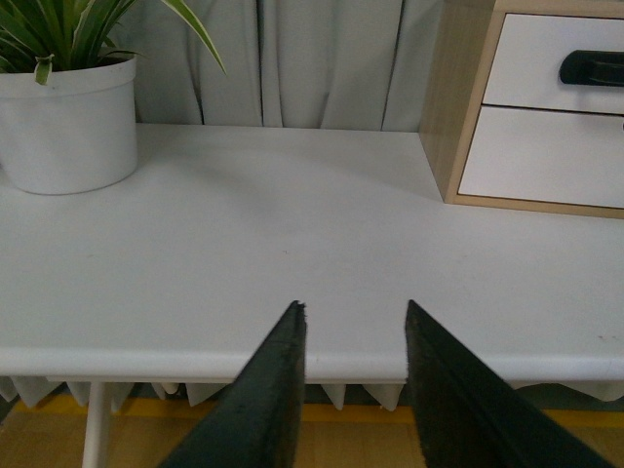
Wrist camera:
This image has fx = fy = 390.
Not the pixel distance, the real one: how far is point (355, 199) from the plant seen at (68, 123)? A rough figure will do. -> Approximately 31 cm.
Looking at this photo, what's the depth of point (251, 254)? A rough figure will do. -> Approximately 36 cm.
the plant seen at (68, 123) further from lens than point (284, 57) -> No.
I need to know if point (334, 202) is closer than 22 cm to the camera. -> No.
